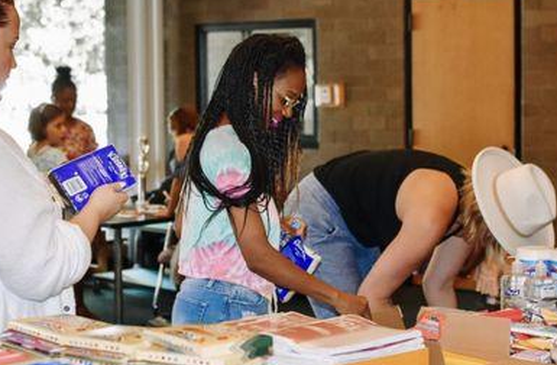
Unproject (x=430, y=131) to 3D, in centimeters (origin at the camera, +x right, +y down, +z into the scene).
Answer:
(117, -40, 947)

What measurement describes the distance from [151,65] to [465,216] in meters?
7.69

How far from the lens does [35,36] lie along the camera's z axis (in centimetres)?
999

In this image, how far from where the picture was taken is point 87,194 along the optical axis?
2297 mm

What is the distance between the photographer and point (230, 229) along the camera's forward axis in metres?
2.85

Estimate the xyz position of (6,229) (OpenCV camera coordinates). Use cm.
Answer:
(-43, 7, 191)

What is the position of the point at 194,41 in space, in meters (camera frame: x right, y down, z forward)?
(-0.75, -1.25, 10.81)

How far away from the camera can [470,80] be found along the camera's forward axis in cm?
926

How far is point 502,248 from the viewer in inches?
130

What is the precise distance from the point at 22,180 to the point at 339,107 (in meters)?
8.05

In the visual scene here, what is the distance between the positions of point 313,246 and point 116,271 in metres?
4.25

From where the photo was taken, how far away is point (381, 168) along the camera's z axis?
341 centimetres

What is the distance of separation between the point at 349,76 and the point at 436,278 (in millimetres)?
6446

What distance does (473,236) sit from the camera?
3321 millimetres

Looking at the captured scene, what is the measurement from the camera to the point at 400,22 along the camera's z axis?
31.2ft

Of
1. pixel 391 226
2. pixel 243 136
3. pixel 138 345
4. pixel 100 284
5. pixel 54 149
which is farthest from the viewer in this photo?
pixel 100 284

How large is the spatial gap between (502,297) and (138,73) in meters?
7.74

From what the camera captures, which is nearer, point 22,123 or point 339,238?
point 339,238

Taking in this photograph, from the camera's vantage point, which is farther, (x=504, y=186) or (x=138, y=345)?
(x=504, y=186)

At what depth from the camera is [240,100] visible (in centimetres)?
288

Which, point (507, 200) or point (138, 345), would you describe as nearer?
point (138, 345)

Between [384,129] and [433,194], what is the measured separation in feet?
21.3

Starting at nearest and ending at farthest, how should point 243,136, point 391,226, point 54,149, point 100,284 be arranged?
1. point 243,136
2. point 391,226
3. point 54,149
4. point 100,284
